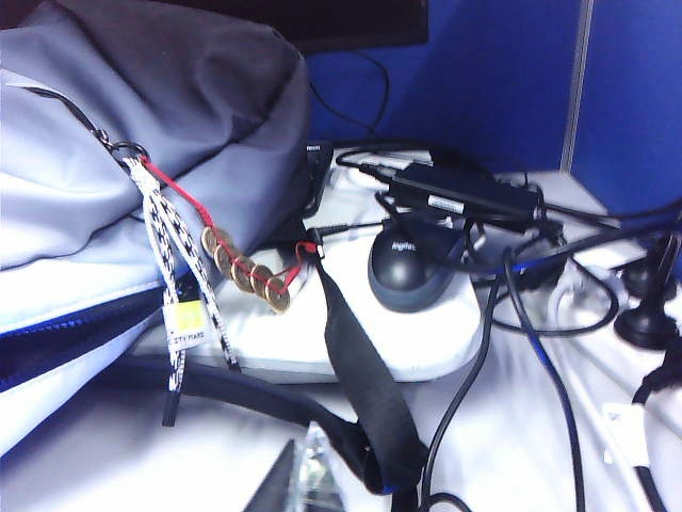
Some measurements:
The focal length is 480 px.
Need depth of pixel <644, 369> from the camera. Roughly is fine. Write numbers in words.
Answer: Thirty centimetres
Looking at this photo, what's the depth of pixel <250, 372>? Roughly is fine. Write numbers in words.
Answer: Thirty centimetres
Estimate the distance from the camera to pixel <354, 384>. Roughly is fine. Write numbers in words.
Answer: Twenty-five centimetres
I'm checking: pixel <124, 185> further than 56 centimetres from the camera? True or false?
Answer: False
Pixel <305, 21> and pixel <140, 155>: which one is nearer to the camera?
Answer: Pixel <140, 155>
Depth estimate for pixel <20, 123>, please. Roughly is fine. Write numbers in words.
Answer: Thirty centimetres
Compute the norm of the vector from pixel <644, 369> to pixel <305, 21>. Roughly is fine. Write numbers in words.
Answer: Forty-three centimetres
